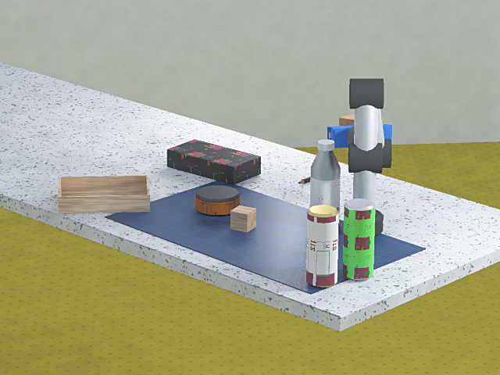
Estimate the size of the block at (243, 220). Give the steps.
Actual size ≈ 4.7 cm
Opposite edges: (243, 206), (243, 231)
Size in the image = 231 - 206 = 25 px
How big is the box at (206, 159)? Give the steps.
Actual size ≈ 19.5 cm
Opposite edges: (166, 149), (260, 174)
Size in the image = sqrt((260 - 166)^2 + (174 - 149)^2) = 97 px
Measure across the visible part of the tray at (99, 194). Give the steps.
Actual size ≈ 17.5 cm
Opposite edges: (58, 195), (149, 193)
Size in the image = sqrt((149 - 58)^2 + (195 - 193)^2) = 91 px
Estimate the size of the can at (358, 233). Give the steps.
Actual size ≈ 14.0 cm
Opposite edges: (357, 280), (359, 198)
Size in the image = sqrt((359 - 357)^2 + (280 - 198)^2) = 82 px
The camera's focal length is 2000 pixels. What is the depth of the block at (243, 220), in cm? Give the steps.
Distance = focal length * actual size / size in the image = 2000 * 4.7 / 25 = 376.0 cm
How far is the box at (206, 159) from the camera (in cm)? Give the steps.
Distance = focal length * actual size / size in the image = 2000 * 19.5 / 97 = 402.1 cm
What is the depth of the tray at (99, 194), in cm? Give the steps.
Distance = focal length * actual size / size in the image = 2000 * 17.5 / 91 = 384.6 cm
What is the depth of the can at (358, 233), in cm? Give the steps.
Distance = focal length * actual size / size in the image = 2000 * 14.0 / 82 = 341.5 cm
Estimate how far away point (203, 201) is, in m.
3.714
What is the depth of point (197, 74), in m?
6.678
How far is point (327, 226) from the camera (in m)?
3.350
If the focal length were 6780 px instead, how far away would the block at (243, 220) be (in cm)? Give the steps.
Distance = focal length * actual size / size in the image = 6780 * 4.7 / 25 = 1274.6 cm
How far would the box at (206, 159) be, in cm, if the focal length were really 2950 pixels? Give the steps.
Distance = focal length * actual size / size in the image = 2950 * 19.5 / 97 = 593.0 cm
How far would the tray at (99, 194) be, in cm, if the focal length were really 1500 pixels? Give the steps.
Distance = focal length * actual size / size in the image = 1500 * 17.5 / 91 = 288.5 cm
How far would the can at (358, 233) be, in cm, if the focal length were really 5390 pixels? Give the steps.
Distance = focal length * actual size / size in the image = 5390 * 14.0 / 82 = 920.2 cm
